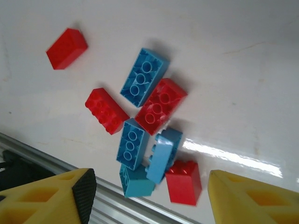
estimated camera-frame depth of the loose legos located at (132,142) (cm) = 24
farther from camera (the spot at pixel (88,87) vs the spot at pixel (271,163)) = spot at pixel (88,87)
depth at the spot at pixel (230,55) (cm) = 18
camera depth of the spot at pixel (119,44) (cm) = 24
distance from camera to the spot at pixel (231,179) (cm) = 8
